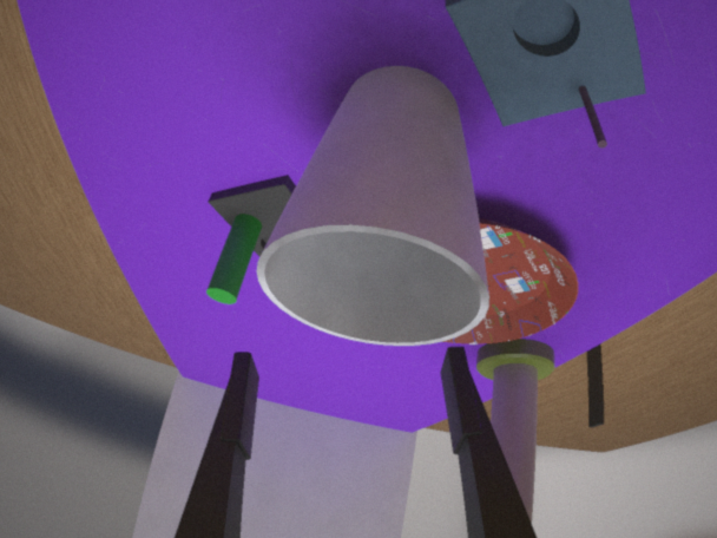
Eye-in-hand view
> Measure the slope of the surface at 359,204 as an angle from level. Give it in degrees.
83
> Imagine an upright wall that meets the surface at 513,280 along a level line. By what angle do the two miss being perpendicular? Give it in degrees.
0
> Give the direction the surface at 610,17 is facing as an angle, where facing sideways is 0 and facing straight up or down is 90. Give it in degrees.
90
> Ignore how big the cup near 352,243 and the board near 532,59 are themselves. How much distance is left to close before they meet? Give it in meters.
0.02
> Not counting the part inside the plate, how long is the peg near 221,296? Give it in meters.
0.06
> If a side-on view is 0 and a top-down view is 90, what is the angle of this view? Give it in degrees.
31
